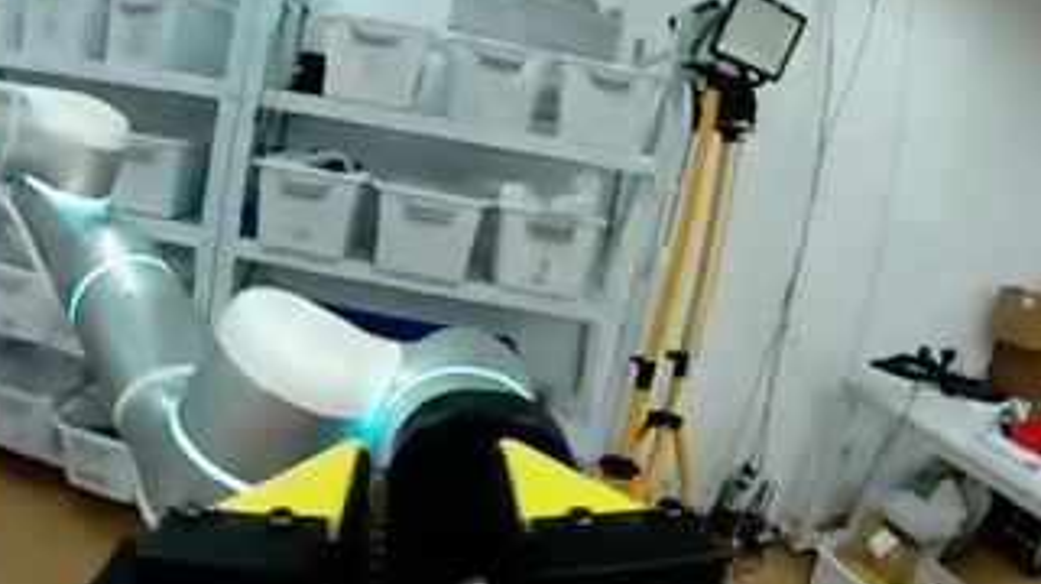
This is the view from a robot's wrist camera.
Operator: Is the white box at pixel x=426, y=222 small enough across to fit a 0.1 m opening? Return a boolean.
Robot: false
